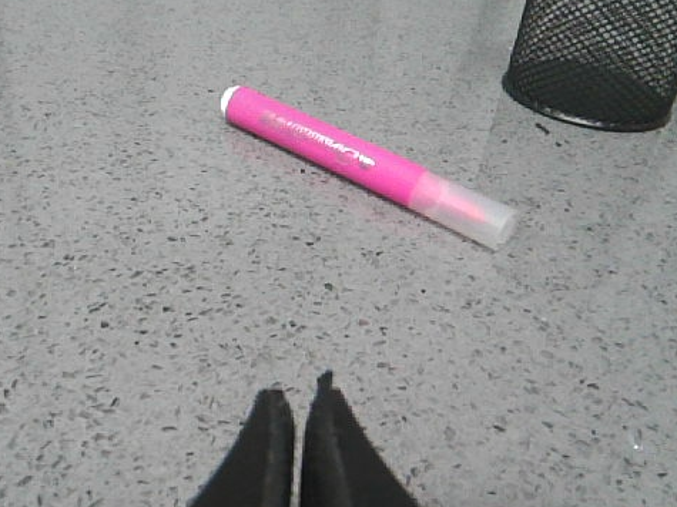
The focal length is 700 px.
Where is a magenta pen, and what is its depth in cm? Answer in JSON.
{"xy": [362, 164], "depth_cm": 26.1}
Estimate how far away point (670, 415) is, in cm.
18.3
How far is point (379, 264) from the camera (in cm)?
22.8
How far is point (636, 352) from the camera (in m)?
0.20
